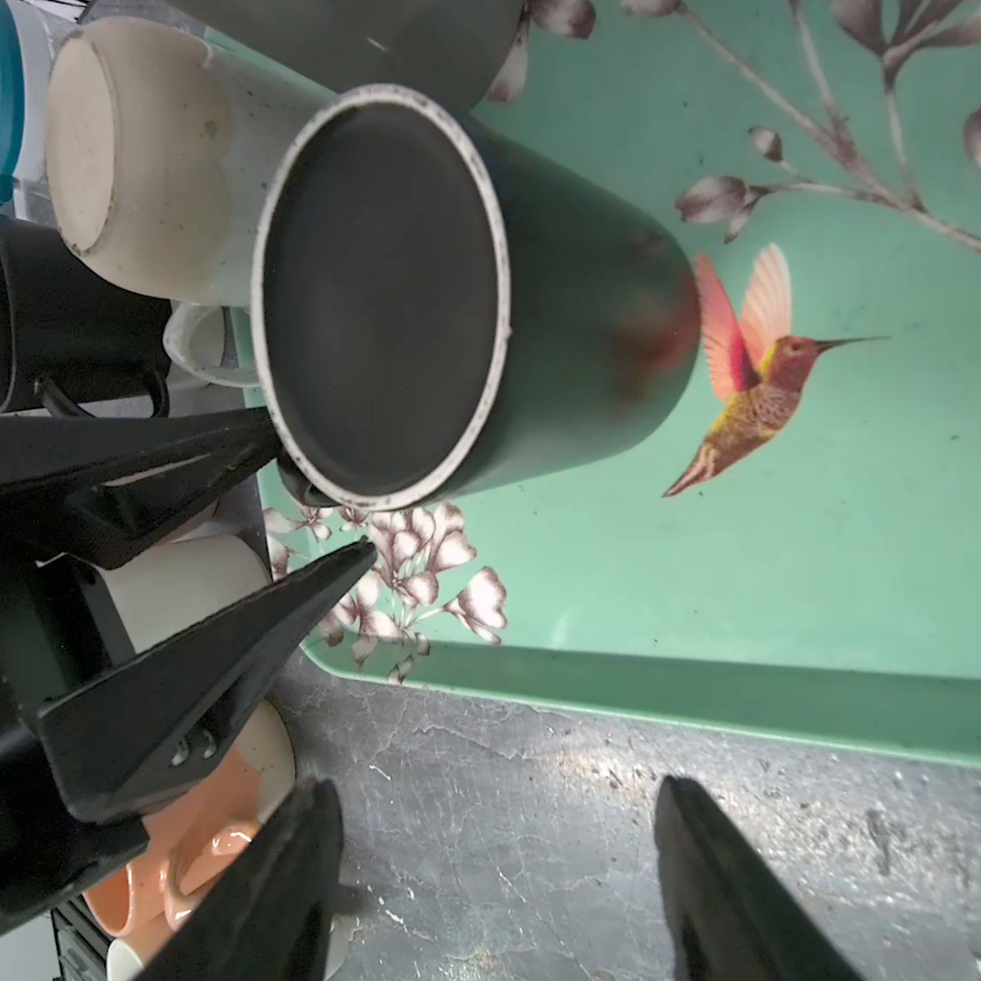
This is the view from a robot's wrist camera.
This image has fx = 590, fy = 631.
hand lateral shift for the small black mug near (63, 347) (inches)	left by 8
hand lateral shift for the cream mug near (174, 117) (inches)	left by 4
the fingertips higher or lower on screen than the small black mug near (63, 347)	lower
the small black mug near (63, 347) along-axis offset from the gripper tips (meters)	0.21
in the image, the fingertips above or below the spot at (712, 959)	above
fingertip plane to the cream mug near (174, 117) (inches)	6
